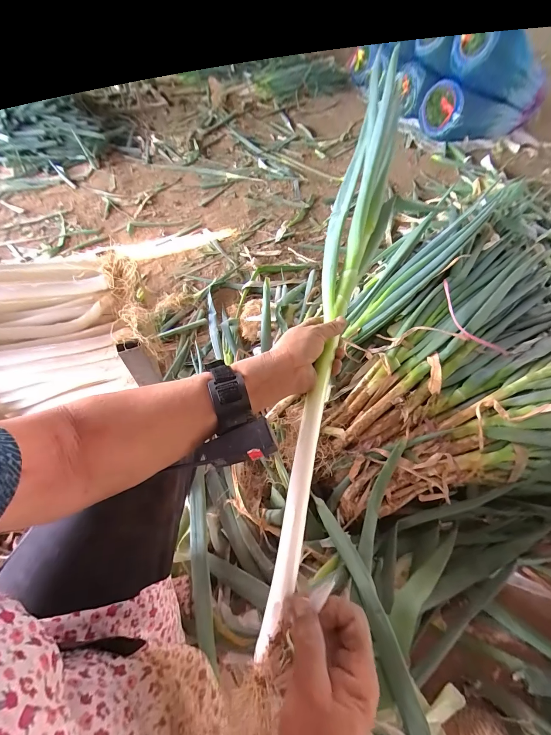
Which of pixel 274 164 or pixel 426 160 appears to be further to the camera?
pixel 426 160

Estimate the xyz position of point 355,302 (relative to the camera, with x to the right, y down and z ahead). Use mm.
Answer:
(233, -190, 862)

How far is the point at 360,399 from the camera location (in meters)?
0.698

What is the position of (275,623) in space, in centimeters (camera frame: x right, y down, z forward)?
(0.0, 23.1, 26.5)

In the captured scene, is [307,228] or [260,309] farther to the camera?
[307,228]

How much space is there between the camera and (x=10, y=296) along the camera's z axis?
0.522 metres

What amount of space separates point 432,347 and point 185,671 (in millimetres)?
762

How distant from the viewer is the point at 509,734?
1.692 feet

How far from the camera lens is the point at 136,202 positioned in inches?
55.71

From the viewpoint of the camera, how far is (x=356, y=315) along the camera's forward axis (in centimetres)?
81.3

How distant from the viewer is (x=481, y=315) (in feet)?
2.493

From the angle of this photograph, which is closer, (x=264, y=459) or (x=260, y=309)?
(x=264, y=459)

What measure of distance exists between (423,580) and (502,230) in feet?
3.327

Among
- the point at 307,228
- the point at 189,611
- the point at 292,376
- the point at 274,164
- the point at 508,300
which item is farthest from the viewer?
the point at 274,164

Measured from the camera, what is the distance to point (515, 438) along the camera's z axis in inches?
25.41

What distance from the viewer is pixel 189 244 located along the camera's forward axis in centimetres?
130.7

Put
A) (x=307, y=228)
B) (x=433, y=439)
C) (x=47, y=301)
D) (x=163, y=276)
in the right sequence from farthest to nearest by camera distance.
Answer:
1. (x=307, y=228)
2. (x=163, y=276)
3. (x=433, y=439)
4. (x=47, y=301)

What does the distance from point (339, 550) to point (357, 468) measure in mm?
155

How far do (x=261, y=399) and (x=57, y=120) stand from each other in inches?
80.82

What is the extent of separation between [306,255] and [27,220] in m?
1.228

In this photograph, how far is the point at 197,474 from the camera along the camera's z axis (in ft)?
2.064

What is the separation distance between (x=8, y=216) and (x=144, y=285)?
83.4cm

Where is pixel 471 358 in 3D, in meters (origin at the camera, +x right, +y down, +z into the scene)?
(0.500, -0.023, 0.751)
